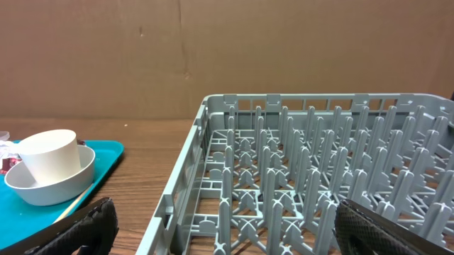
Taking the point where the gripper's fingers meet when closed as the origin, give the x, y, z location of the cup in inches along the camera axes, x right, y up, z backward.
(-10.1, 0.0, -9.3)

